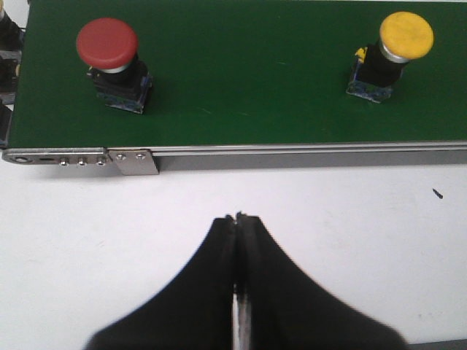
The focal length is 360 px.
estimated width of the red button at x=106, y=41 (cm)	4
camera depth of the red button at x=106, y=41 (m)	0.24
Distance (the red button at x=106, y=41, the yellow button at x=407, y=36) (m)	0.21
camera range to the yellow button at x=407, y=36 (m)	0.25
